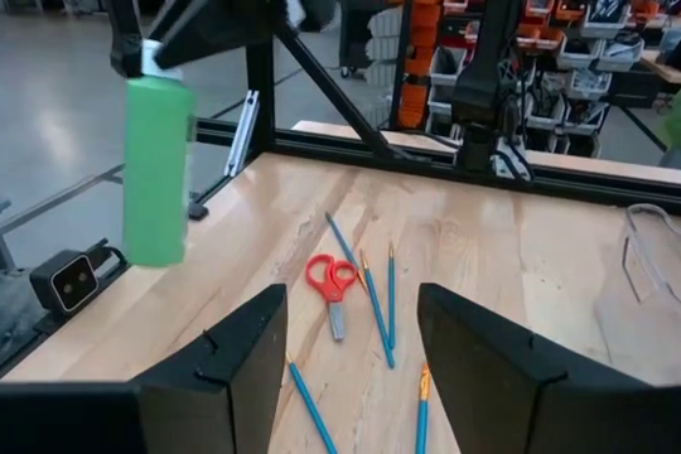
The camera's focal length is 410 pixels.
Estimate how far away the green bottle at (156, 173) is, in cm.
29.0
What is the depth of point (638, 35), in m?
1.733
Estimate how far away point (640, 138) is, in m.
3.142
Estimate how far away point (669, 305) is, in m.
0.417
